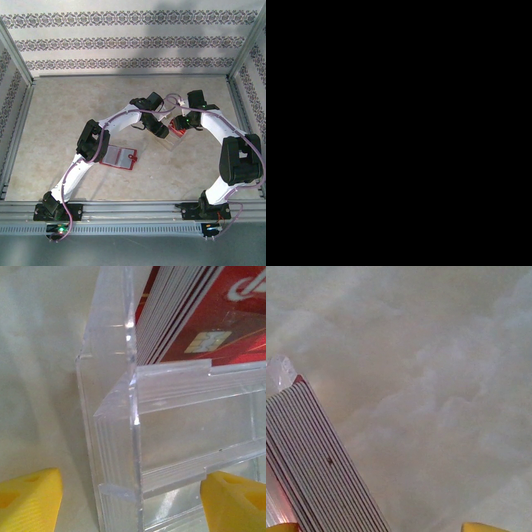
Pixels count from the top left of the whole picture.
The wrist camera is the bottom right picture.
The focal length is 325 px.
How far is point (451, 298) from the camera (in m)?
0.16
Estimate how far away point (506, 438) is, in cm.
16.4
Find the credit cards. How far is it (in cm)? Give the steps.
Location: (329, 504)
Opposite edges: (301, 528), (367, 491)
Apparent size = √((367 - 301)² + (528 - 491)²) = 76 px
True size ≈ 2.0 cm
Depth = focal length × true size / apparent size = 325 × 2.0 / 76 = 8.6 cm
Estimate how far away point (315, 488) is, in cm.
8.6
